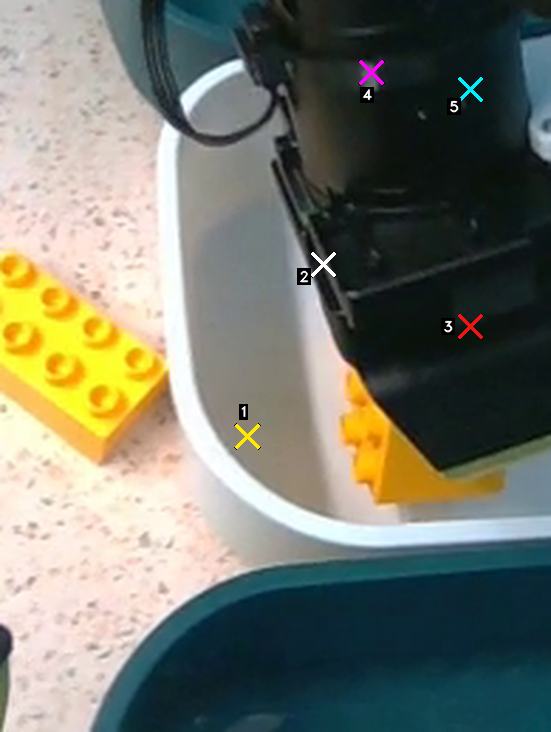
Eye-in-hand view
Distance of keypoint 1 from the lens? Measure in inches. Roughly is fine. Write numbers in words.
fourteen inches
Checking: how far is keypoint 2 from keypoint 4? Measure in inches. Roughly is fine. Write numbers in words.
two inches
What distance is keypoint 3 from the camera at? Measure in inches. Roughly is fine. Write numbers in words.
ten inches
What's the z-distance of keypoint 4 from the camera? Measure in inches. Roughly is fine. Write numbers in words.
nine inches
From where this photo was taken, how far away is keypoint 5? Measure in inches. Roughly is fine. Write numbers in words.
nine inches
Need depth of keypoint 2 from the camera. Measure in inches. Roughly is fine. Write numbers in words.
ten inches
